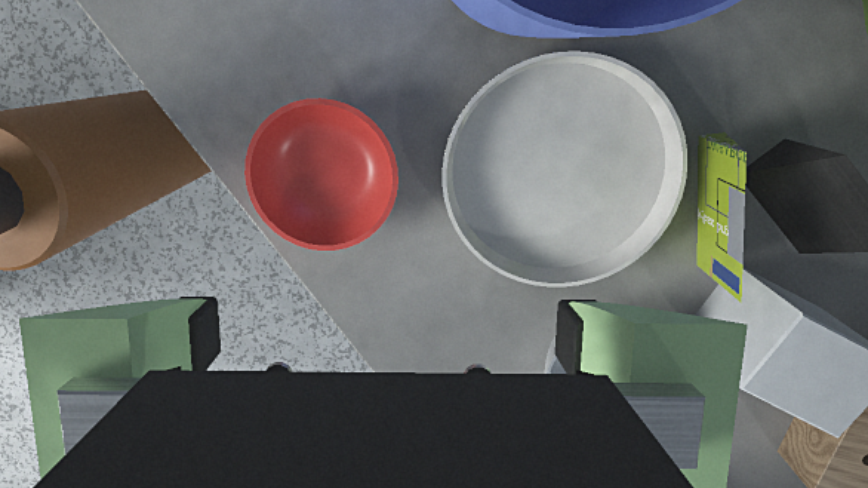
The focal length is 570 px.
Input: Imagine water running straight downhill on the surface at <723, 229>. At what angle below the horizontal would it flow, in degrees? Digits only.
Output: 90
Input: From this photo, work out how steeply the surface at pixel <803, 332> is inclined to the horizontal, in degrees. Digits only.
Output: 0
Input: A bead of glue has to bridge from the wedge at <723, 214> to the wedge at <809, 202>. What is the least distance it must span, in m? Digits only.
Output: 0.006
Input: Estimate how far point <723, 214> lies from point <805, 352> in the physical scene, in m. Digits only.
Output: 0.071
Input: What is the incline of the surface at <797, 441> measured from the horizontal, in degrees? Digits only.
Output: 90
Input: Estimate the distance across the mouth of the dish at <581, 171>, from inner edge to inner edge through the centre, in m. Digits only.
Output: 0.117
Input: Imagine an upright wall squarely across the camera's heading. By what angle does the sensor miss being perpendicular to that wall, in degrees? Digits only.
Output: 19
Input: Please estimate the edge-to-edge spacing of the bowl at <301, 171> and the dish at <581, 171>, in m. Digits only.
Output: 0.023
